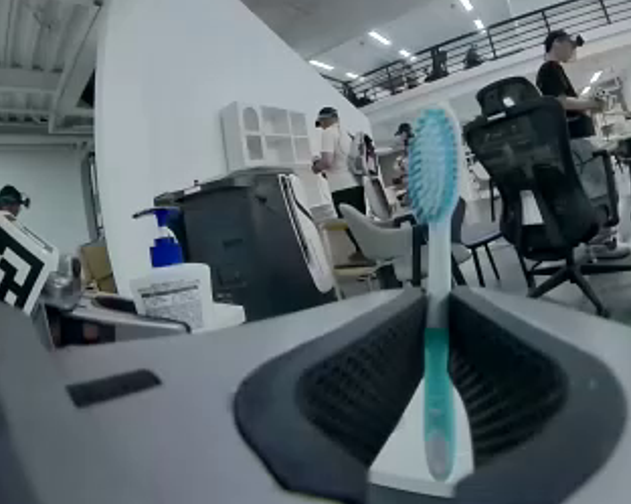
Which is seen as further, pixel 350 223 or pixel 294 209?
pixel 294 209

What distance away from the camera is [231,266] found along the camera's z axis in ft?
5.652

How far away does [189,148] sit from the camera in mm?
2705

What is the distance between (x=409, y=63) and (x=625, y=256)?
626.6cm

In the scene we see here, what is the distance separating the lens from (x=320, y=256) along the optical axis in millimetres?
2015

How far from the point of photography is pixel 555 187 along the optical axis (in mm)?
978

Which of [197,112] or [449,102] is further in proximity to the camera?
[449,102]

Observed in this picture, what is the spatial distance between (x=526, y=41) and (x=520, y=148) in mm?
5298

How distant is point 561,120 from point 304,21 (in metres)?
7.340

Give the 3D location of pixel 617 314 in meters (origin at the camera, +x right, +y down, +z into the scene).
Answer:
(1.189, 0.387, 0.921)

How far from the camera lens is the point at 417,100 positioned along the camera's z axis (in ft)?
18.479

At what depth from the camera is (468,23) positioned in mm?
4725

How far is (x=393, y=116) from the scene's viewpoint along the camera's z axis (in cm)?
610.7

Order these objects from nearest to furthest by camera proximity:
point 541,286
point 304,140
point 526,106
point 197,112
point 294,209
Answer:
point 526,106 → point 541,286 → point 294,209 → point 197,112 → point 304,140

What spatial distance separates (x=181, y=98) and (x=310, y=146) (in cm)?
153.6

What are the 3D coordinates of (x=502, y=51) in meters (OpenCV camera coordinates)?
(3.441, -3.776, 4.214)

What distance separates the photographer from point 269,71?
3.390m

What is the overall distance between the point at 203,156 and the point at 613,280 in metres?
3.202

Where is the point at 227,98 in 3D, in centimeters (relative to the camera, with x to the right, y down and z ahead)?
(-98.3, -146.5, 298.7)

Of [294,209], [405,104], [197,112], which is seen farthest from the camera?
[405,104]

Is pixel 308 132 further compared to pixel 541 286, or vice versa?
pixel 308 132

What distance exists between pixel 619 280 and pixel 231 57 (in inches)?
152.29

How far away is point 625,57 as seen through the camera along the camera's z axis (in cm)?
272.9
